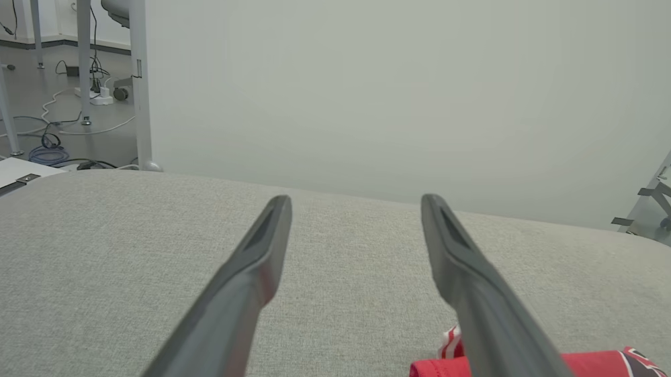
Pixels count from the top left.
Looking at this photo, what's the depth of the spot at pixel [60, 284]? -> Looking through the camera, the spot at pixel [60, 284] is about 0.266 meters away.
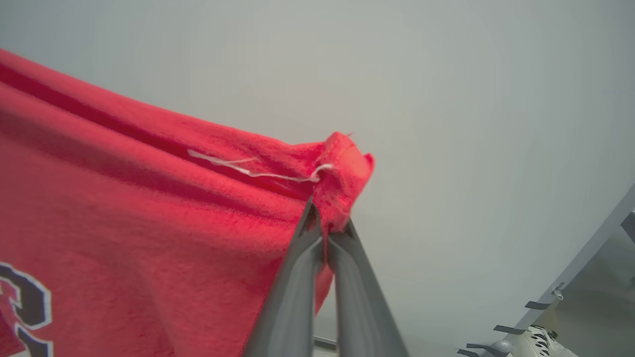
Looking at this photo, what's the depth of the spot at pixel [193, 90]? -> Looking through the camera, the spot at pixel [193, 90] is about 0.377 meters away.
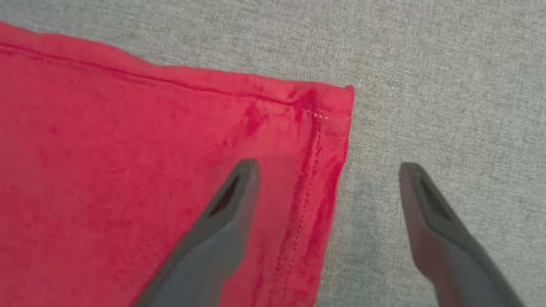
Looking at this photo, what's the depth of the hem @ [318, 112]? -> Looking through the camera, the hem @ [318, 112] is about 0.144 meters away.
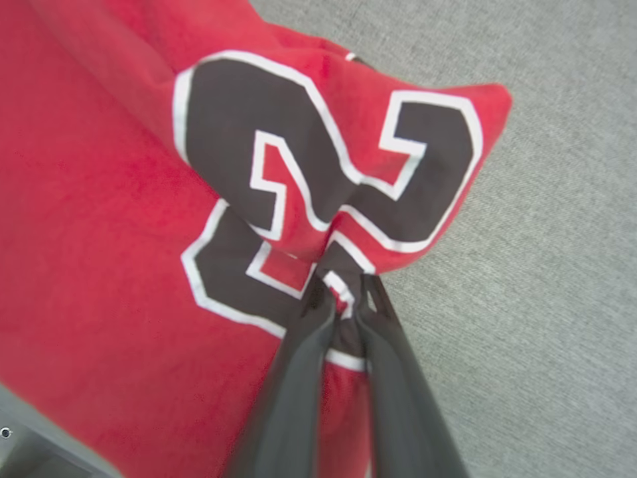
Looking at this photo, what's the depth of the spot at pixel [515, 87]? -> Looking through the camera, the spot at pixel [515, 87] is about 0.131 meters away.
